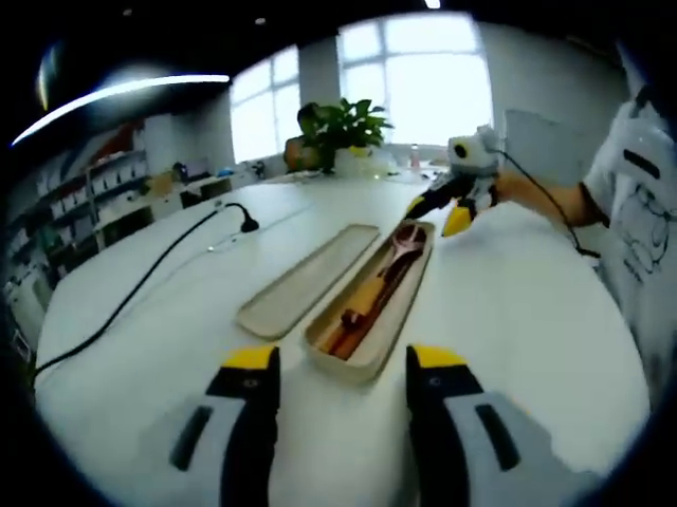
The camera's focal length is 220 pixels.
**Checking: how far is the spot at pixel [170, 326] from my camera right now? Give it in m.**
0.159 m

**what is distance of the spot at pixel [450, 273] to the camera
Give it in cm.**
21.9 cm

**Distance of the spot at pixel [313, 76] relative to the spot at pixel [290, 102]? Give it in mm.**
560 mm

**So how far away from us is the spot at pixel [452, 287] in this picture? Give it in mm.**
197 mm

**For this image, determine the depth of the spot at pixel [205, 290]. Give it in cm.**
21.7 cm

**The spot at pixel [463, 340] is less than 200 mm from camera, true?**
yes

